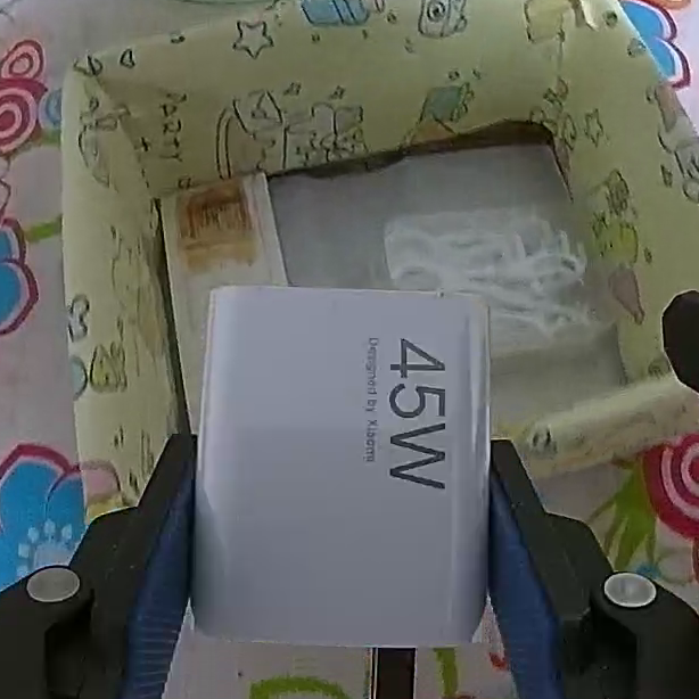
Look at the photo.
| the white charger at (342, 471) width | 1.7 inches |
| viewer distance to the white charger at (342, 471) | 3.9 inches |
